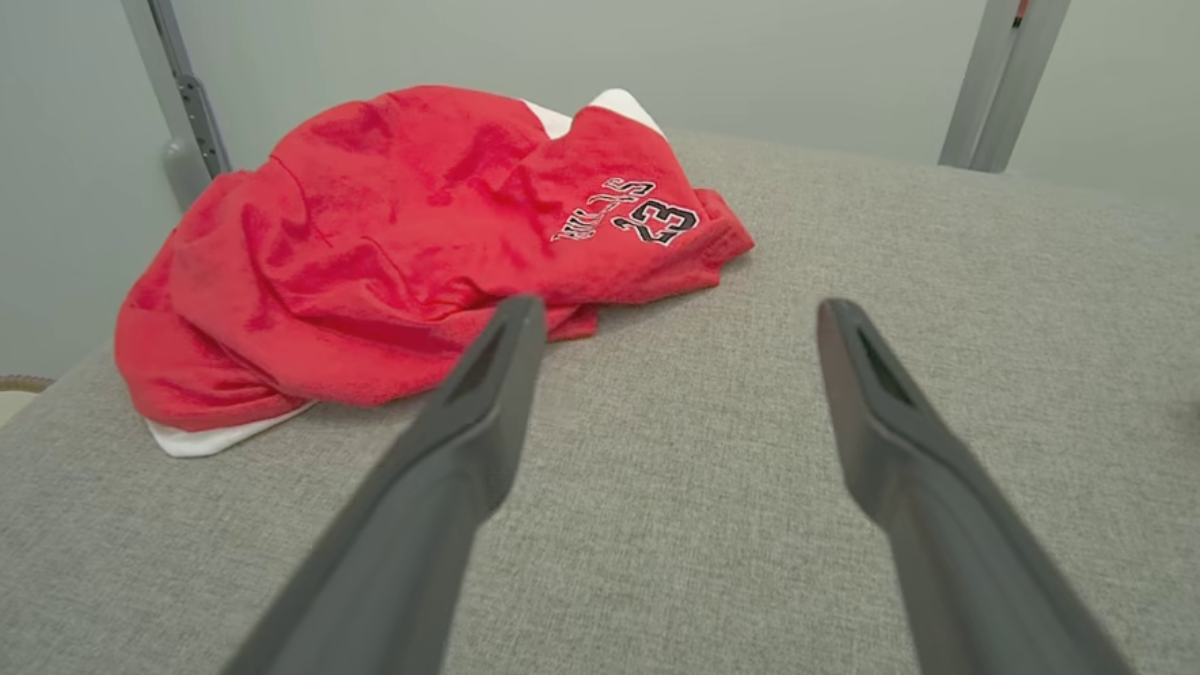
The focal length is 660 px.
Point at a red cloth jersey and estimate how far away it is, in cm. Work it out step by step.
Pixel: (342, 258)
Edge pixels: (115, 336), (670, 151)
Apparent size = sqrt((670 - 115)^2 + (336 - 151)^2) = 585 px
Real size: about 24.2 cm
Distance = focal length * real size / apparent size = 660 * 24.2 / 585 = 27.3 cm
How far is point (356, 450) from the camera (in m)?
0.224
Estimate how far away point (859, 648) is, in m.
0.179
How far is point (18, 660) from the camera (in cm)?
17.2
